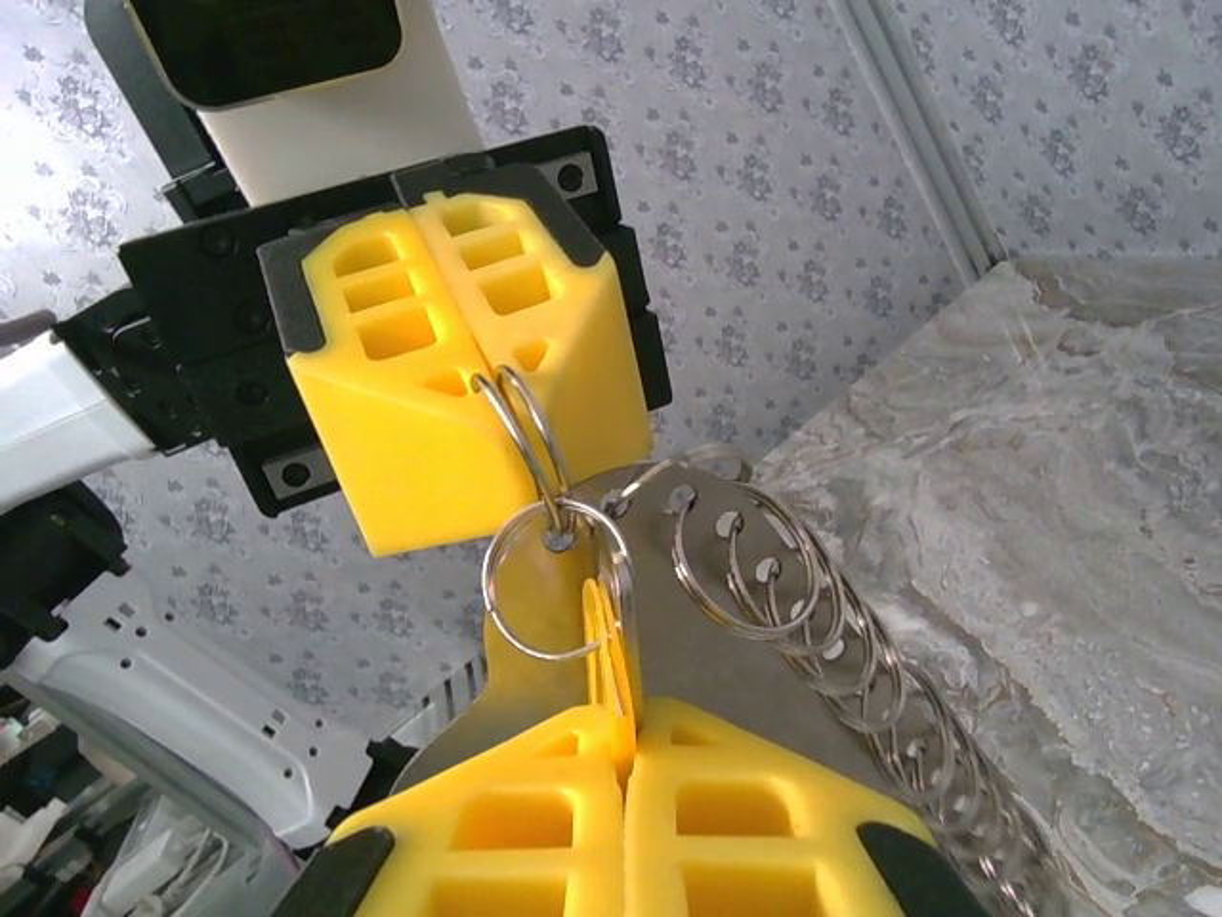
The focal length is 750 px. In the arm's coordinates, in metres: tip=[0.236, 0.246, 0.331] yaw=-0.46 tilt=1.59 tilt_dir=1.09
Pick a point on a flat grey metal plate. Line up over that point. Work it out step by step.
Flat grey metal plate: pixel (736, 671)
Spot straight below the gripper: below the image
Offset right in the image: about 0.014 m
Offset up in the image: about 0.012 m
Image right, in the arm's axes = (cos(yaw), sin(yaw)) = (cos(-0.46), sin(-0.46)) = (0.896, -0.444)
Image up, in the arm's axes = (-sin(yaw), cos(yaw)) = (0.444, 0.896)
Move = offset right * image right + offset up * image up = 0.014 * (0.896, -0.444) + 0.012 * (0.444, 0.896) = (0.018, 0.005) m
Target = tip + move = (0.236, 0.246) + (0.018, 0.005) = (0.254, 0.251) m
Length of the move = sqrt(0.018^2 + 0.005^2) = 0.019 m
Lined up before the move (within 0.02 m)? 0.019 < 0.02, so yes
